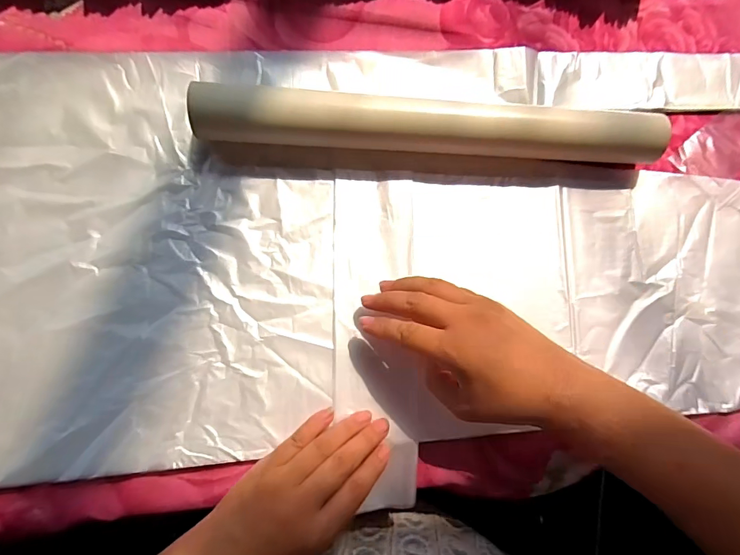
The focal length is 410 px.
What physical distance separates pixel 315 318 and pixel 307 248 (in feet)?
0.178

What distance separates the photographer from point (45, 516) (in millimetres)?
301

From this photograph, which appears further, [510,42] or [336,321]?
[510,42]

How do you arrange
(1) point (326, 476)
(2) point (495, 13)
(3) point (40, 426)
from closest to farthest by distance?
(1) point (326, 476)
(3) point (40, 426)
(2) point (495, 13)

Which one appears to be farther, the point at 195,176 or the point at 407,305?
the point at 195,176

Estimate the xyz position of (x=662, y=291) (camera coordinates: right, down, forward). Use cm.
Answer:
(24.0, 1.1, 32.8)

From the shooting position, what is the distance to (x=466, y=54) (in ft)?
1.112

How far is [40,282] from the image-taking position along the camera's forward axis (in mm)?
309

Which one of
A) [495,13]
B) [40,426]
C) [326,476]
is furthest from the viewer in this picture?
[495,13]

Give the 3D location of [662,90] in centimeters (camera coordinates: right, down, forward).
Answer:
(25.3, -16.1, 34.6)

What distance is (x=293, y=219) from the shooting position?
1.064 ft

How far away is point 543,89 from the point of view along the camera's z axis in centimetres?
34.6

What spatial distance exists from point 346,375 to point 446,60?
0.873ft

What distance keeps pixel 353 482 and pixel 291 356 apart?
97 mm

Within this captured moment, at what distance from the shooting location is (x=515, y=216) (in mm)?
334

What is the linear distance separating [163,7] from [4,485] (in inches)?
14.40

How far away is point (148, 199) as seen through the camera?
1.048 feet

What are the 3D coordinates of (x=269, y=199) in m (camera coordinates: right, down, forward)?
(-0.077, -0.060, 0.325)

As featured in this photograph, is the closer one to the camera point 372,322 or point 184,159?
point 372,322

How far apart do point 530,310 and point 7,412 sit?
383 mm

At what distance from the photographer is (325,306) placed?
31.8 centimetres

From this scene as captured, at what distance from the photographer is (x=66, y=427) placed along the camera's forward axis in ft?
0.982

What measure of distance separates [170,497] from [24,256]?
202 millimetres
